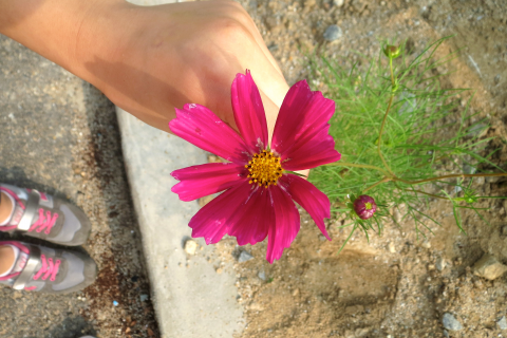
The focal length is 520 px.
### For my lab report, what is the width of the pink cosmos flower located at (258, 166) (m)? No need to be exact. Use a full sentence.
The true width of the pink cosmos flower located at (258, 166) is 0.07 m.

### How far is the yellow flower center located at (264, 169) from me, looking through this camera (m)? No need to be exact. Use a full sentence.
In camera coordinates, the yellow flower center located at (264, 169) has a depth of 0.22 m.

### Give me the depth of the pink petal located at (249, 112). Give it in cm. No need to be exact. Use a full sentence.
The pink petal located at (249, 112) sits 21 cm from the camera.

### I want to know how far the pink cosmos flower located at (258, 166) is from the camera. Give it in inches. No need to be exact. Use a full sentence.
The distance from the camera to the pink cosmos flower located at (258, 166) is 9 in.

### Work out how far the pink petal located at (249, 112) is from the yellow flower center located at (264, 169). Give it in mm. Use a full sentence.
The distance from the pink petal located at (249, 112) to the yellow flower center located at (264, 169) is 26 mm.

